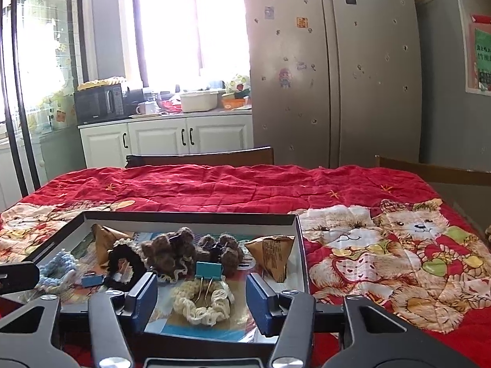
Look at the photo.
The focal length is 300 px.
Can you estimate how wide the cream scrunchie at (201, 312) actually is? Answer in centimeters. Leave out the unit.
5.5
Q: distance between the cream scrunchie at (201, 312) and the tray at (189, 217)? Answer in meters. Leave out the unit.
0.178
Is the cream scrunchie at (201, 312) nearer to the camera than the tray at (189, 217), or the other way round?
cream scrunchie
